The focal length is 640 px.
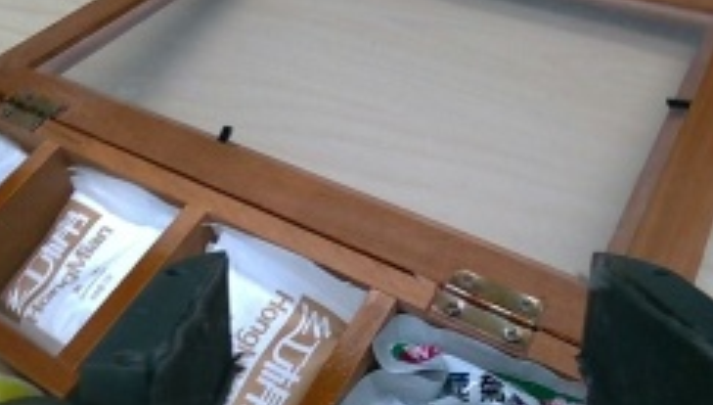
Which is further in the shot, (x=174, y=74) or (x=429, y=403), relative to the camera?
(x=174, y=74)

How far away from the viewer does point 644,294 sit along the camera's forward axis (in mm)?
73

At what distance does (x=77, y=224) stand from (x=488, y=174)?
147 mm

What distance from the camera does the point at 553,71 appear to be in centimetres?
27.3

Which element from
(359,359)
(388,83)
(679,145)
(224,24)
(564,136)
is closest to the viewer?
(359,359)

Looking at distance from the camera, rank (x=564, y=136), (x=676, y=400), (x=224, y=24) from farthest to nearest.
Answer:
1. (x=224, y=24)
2. (x=564, y=136)
3. (x=676, y=400)

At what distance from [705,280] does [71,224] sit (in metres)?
0.21

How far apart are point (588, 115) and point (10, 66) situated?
225 millimetres

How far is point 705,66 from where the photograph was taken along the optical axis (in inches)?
9.17

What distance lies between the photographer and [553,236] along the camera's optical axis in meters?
0.22

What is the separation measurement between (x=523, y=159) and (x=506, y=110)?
0.03 meters

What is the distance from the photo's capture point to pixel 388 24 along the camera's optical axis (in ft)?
1.00

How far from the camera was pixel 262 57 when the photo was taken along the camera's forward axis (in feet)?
0.99

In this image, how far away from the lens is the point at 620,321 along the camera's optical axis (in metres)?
0.07

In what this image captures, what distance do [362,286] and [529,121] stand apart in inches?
5.04

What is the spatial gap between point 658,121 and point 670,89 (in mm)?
19

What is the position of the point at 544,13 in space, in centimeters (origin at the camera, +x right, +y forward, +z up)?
(8.5, 29.6, 8.5)

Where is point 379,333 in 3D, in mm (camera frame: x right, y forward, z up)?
(6, 155, -32)

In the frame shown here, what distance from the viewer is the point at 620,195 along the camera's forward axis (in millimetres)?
232

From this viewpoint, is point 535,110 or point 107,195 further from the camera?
point 535,110

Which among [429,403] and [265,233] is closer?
[429,403]

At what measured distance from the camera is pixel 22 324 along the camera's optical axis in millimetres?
189

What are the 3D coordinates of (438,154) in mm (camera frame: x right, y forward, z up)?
(32, 253, 19)
